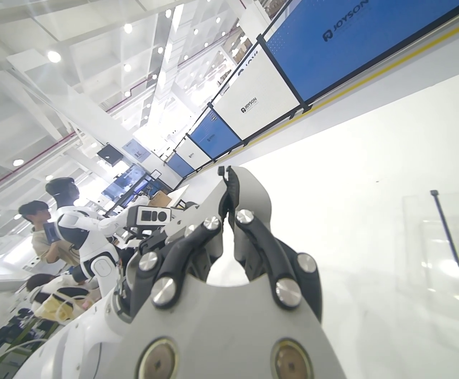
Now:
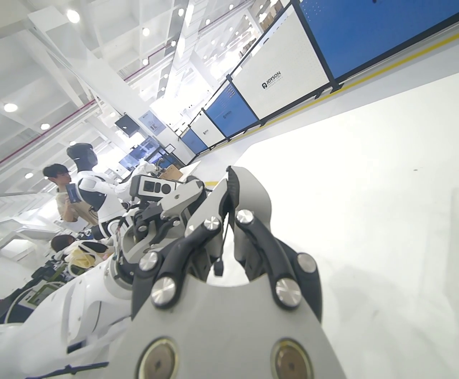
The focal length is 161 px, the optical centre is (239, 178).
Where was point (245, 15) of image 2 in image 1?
[219, 51]
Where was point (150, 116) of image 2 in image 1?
[133, 144]
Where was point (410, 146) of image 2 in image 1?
[370, 161]
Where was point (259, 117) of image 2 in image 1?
[242, 138]
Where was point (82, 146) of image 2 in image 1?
[63, 181]
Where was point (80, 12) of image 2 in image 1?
[61, 53]
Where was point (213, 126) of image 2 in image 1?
[198, 149]
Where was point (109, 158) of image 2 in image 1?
[90, 190]
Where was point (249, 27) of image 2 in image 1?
[223, 60]
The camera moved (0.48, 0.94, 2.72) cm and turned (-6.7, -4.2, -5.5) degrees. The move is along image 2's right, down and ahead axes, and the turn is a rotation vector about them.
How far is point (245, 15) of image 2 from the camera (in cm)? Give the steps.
Match in image 1: (219, 51)
Lens distortion: small
With the camera's turn undone = (219, 51) rotated by (6.7, 4.2, 5.5) degrees = (244, 17)
Disparity in y = 17 − 15 = 2 px, too small to triangulate
Estimated depth ≈ 499.3 cm
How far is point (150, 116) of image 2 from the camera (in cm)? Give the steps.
Match in image 1: (133, 144)
Lens distortion: small
With the camera's turn undone = (133, 144) rotated by (6.7, 4.2, 5.5) degrees = (150, 116)
Disparity in x = 150 − 150 = 0 px, too small to triangulate
Estimated depth ≈ 383.0 cm
